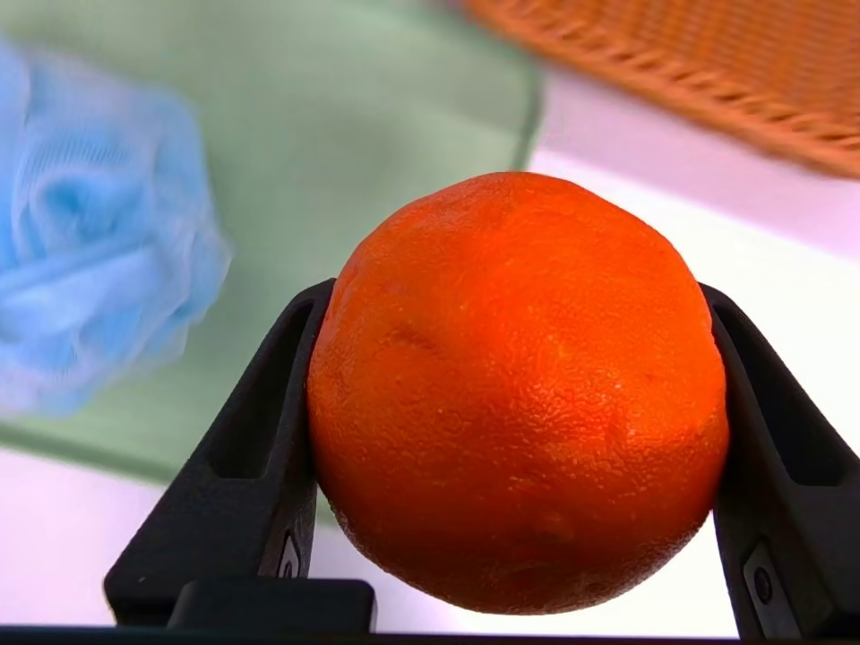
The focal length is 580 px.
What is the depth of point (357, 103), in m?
0.303
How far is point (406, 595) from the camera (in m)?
0.309
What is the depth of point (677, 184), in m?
0.330
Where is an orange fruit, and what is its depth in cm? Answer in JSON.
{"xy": [517, 386], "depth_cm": 7.6}
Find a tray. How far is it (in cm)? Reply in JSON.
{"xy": [365, 101], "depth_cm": 30.3}
